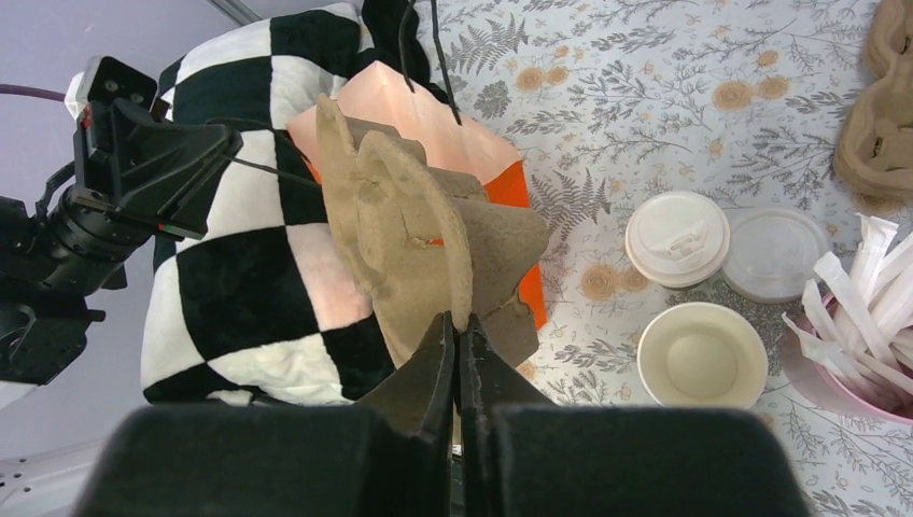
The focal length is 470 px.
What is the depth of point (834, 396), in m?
0.383
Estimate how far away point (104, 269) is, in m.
0.347
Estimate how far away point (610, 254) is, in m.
0.557
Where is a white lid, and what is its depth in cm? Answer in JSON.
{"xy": [781, 241], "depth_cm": 44.7}
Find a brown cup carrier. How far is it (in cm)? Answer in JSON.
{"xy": [381, 199], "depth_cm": 19.3}
